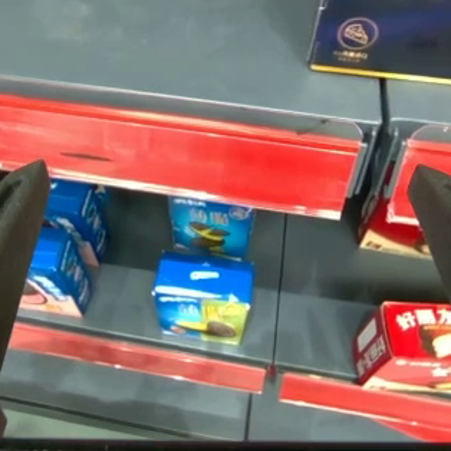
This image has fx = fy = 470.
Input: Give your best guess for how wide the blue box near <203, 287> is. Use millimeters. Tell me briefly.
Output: 99 mm or so.
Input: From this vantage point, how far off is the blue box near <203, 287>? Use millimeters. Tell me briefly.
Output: The depth is 475 mm.
